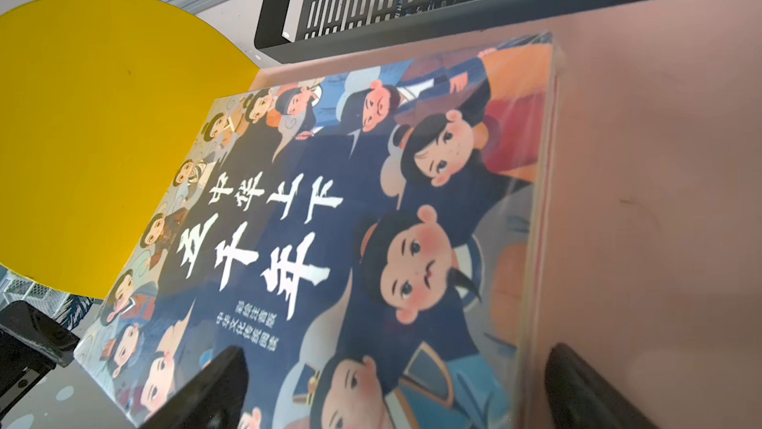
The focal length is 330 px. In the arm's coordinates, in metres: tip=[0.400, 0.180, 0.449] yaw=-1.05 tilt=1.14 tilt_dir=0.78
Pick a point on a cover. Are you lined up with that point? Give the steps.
Cover: at (333, 244)
Going straight down, the gripper lands at: (393, 360)
Error right in the image ~ -0.023 m
Error up in the image ~ 0.037 m
Image right, in the arm's axes = (cos(yaw), sin(yaw)) = (cos(-1.05), sin(-1.05)) = (0.498, -0.867)
Image up, in the arm's axes = (-sin(yaw), cos(yaw)) = (0.867, 0.498)
Move = error right * image right + error up * image up = -0.023 * (0.498, -0.867) + 0.037 * (0.867, 0.498) = (0.021, 0.038) m
Goal = tip + move = (0.400, 0.180) + (0.021, 0.038) = (0.421, 0.218) m
Distance to move = sqrt(0.021**2 + 0.038**2) = 0.043 m
Lined up (within 0.02 m)? 0.043 >= 0.02, so no
